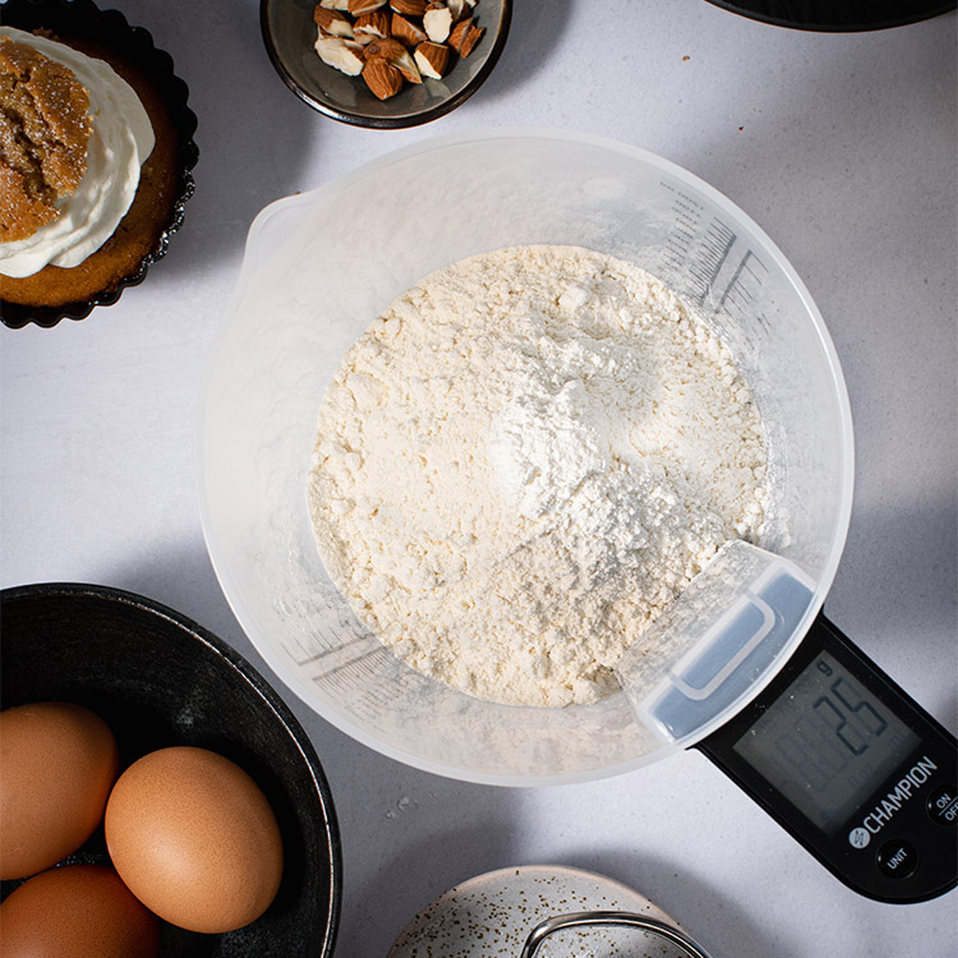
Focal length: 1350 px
the lcd screen @ (827, 742) z-depth (inches): 13.8
the brown egg @ (194, 839) distance from viewpoint (inches): 13.9
the spot at pixel (622, 538) or the spot at pixel (667, 95) in front: spot at pixel (622, 538)
the translucent plastic bowl @ (353, 284) range from camera (inches): 15.2
depth at the spot at pixel (299, 607) (inches): 14.9
the spot at pixel (931, 553) depth value (inches): 16.3
